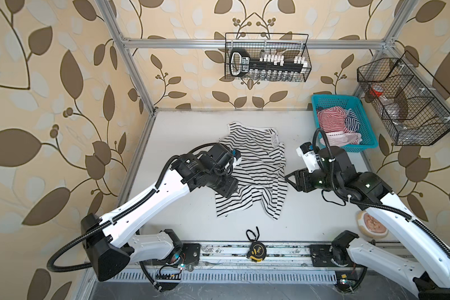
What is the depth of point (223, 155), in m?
0.562
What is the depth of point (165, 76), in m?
1.091
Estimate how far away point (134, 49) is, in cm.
97.7
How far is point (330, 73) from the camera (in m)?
1.073
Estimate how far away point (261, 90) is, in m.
1.161
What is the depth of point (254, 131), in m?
1.125
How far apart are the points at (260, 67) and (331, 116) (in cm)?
52.3
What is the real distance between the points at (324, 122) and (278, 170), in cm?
36.6
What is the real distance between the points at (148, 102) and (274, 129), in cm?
73.9
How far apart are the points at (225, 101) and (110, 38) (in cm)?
62.4
